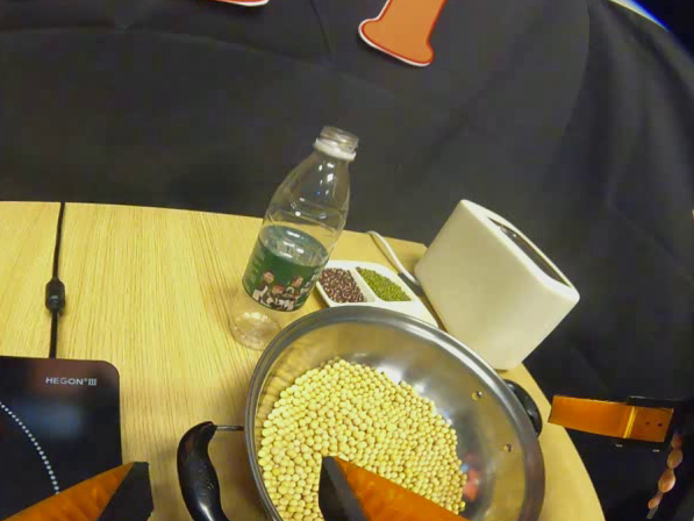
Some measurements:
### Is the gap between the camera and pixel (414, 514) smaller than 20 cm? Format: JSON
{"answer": true}

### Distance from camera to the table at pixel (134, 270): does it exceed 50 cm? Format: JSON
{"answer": false}

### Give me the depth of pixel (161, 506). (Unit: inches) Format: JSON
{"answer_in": 6.3}

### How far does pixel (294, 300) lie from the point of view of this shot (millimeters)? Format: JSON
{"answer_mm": 302}

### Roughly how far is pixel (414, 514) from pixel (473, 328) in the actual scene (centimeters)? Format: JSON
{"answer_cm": 37.2}

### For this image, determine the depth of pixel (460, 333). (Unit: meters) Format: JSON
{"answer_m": 0.457}

